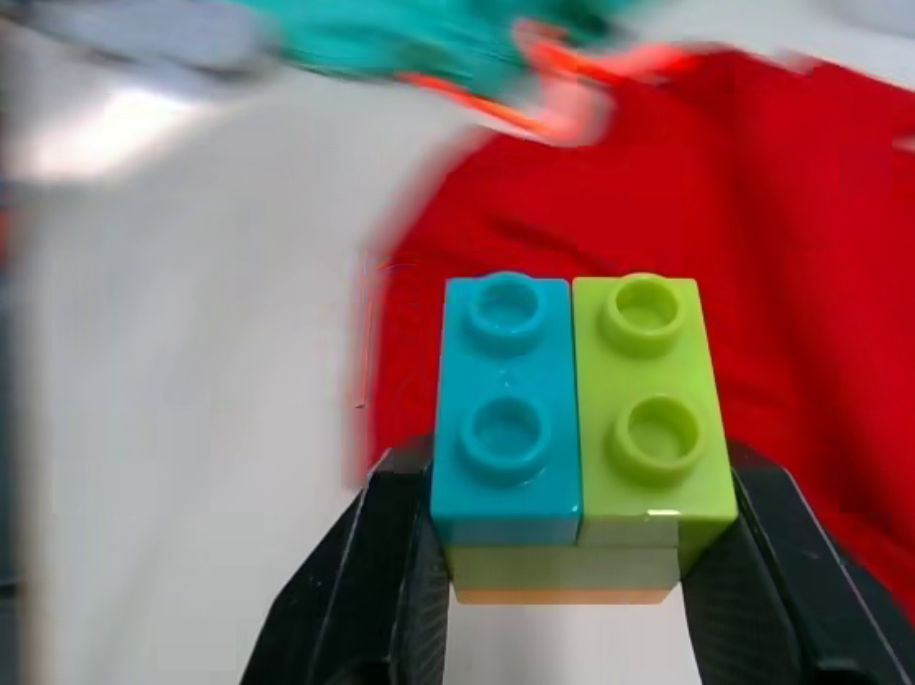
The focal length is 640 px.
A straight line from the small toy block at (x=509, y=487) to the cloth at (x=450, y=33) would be 0.393 meters long.
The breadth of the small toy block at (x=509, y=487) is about 0.016 meters.
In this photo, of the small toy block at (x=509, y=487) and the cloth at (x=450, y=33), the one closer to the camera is the small toy block.
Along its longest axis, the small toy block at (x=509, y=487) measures 0.033 meters.
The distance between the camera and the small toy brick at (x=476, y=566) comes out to 0.082 meters.
